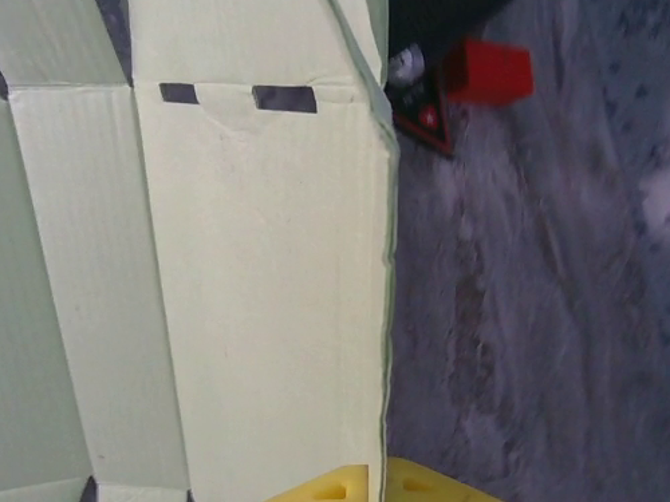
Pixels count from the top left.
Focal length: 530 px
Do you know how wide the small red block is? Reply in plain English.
1.6 inches or so.
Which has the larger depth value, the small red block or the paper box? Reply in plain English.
I'd go with the small red block.
